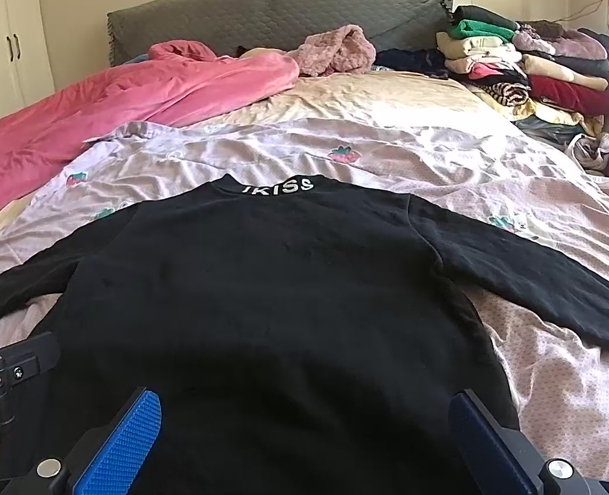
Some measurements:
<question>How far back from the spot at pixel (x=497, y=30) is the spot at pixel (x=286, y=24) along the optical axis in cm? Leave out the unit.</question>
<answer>44.3</answer>
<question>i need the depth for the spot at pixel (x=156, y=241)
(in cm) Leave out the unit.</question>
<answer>39.7</answer>
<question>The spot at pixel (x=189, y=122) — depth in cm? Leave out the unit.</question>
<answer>95.9</answer>
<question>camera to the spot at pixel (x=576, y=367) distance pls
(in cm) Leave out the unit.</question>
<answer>21.0</answer>
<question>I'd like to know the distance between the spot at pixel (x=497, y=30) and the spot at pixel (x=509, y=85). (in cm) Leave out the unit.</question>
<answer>35.7</answer>
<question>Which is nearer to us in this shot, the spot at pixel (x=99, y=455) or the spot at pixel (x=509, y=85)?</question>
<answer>spot at pixel (x=99, y=455)</answer>
